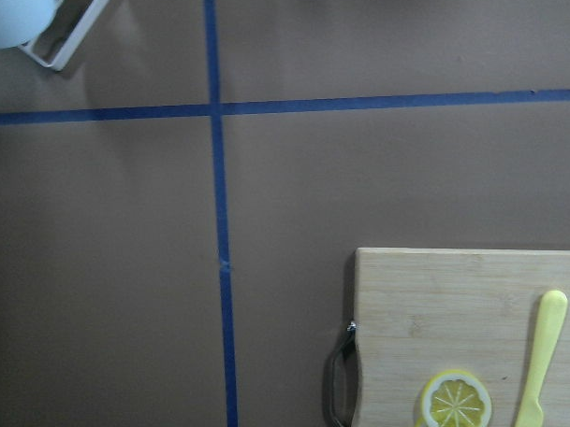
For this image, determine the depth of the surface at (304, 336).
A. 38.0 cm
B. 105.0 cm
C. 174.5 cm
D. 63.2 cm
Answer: A.
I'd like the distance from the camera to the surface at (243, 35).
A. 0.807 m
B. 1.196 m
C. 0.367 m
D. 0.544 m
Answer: C.
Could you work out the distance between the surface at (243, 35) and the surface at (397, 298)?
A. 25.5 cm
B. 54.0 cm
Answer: A.
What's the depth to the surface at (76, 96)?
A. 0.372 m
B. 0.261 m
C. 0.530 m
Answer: A.
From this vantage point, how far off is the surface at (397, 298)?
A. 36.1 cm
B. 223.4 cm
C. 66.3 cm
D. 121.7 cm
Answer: A.
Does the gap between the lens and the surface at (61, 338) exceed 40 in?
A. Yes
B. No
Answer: B.
